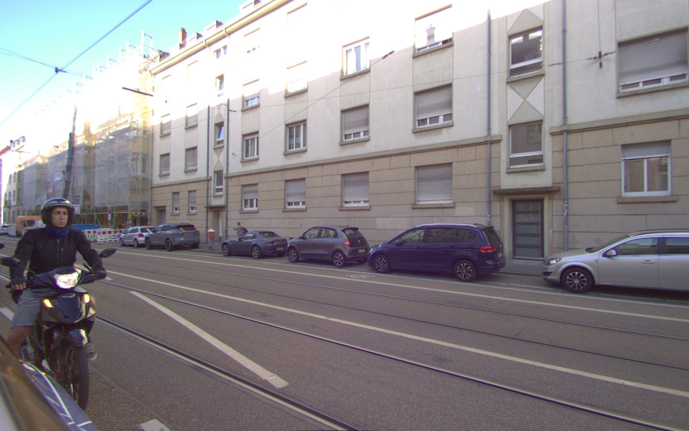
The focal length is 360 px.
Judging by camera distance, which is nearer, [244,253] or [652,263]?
[652,263]

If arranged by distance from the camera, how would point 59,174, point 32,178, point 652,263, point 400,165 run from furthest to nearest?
point 32,178
point 59,174
point 400,165
point 652,263

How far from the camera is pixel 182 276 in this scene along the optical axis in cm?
1039

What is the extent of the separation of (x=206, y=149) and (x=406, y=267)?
19865mm

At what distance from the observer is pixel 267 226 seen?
21580 mm

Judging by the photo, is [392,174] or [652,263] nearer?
[652,263]

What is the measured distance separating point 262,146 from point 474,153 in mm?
12970

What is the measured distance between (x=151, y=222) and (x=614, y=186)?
31980mm

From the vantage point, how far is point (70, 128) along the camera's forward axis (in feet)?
126

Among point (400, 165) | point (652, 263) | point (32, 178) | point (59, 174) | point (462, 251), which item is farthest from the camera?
point (32, 178)

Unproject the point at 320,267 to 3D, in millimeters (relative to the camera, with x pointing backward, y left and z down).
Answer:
(-13996, 735, 1999)

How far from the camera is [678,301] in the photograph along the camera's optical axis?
766 cm

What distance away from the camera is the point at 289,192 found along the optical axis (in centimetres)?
2081

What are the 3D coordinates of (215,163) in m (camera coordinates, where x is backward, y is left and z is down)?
(-25.36, 8.75, -3.49)

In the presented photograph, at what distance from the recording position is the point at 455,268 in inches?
414

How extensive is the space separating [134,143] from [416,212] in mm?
27804

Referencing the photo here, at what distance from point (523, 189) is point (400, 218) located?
5.16 metres

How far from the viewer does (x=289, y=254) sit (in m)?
15.0

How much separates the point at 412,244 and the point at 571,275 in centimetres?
426

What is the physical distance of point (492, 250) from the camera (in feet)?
32.8

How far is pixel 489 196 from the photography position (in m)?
13.6

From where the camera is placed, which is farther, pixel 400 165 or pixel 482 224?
pixel 400 165

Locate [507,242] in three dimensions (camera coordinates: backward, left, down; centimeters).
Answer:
(-1317, -621, 102)
